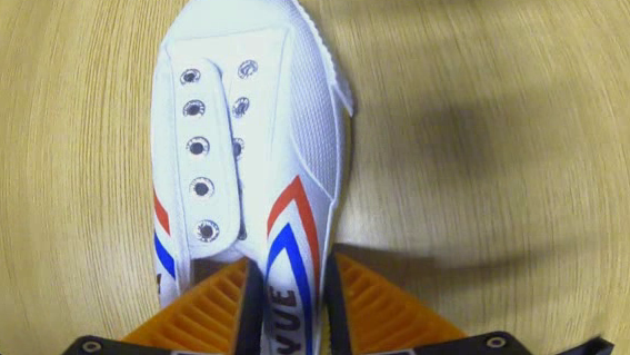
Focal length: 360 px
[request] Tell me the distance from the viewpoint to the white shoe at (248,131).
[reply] 0.142 meters.
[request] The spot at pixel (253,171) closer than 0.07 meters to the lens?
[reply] No.
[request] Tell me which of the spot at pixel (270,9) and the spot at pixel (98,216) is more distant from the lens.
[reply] The spot at pixel (98,216).
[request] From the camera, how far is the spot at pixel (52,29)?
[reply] 0.221 meters.
